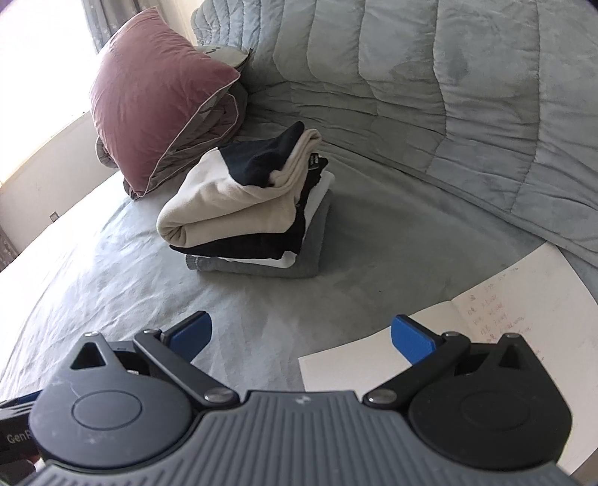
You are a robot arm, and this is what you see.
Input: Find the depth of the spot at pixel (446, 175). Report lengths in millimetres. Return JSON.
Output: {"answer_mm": 335}
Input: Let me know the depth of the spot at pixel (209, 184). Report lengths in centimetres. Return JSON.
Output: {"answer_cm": 26.7}
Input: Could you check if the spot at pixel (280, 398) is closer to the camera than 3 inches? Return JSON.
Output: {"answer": true}
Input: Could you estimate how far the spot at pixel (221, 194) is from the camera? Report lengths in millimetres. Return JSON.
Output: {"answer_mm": 256}
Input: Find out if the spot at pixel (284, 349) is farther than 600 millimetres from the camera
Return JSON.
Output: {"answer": false}
